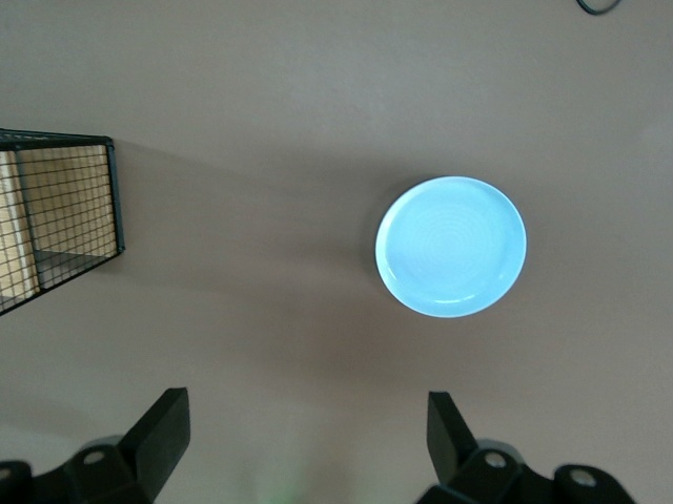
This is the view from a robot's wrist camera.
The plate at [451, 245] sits 53 cm from the camera.
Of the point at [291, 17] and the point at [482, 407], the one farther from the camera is the point at [482, 407].
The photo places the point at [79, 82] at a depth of 50 cm.
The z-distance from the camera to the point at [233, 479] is 69 cm.
